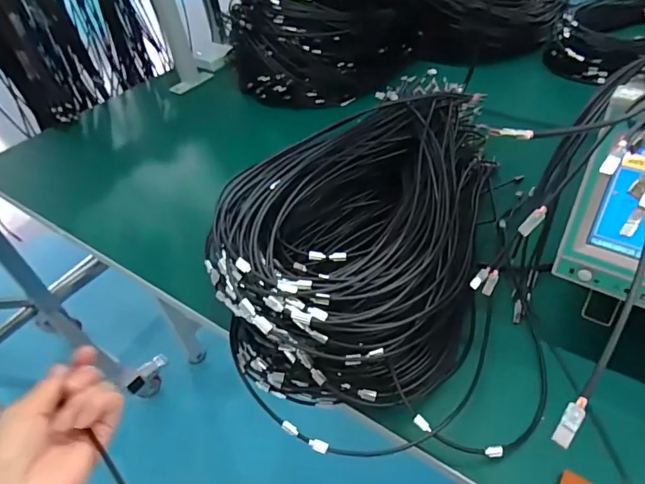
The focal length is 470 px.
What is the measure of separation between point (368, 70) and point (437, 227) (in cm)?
56.1

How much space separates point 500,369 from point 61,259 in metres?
1.207

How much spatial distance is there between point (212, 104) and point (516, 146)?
580mm

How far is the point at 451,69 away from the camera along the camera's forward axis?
0.894 meters

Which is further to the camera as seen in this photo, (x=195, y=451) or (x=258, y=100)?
(x=195, y=451)

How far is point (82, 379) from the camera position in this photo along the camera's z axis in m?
0.360

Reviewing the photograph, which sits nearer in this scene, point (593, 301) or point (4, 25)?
point (593, 301)

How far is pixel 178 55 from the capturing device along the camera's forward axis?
39.05 inches

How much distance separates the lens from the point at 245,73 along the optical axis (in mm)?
945

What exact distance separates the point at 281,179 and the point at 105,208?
15.89 inches

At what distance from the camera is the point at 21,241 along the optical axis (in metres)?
1.189

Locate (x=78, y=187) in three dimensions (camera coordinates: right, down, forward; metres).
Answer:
(-0.398, -0.089, 0.798)

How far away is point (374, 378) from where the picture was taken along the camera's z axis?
1.397 ft

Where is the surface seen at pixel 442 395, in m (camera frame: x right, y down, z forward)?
(0.119, 0.151, 0.450)

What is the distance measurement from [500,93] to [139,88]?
784 millimetres

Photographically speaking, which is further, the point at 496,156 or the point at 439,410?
the point at 496,156

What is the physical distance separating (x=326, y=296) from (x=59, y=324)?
1.142 metres

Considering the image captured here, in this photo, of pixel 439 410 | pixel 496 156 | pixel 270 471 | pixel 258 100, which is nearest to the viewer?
pixel 439 410

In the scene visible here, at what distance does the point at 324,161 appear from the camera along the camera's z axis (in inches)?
20.54

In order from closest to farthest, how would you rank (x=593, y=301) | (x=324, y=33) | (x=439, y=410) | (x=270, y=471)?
(x=439, y=410) < (x=593, y=301) < (x=324, y=33) < (x=270, y=471)

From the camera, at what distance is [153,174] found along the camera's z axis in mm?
815

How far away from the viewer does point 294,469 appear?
1148 millimetres

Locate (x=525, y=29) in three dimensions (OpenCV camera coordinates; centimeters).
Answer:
(43.9, -45.9, 97.5)
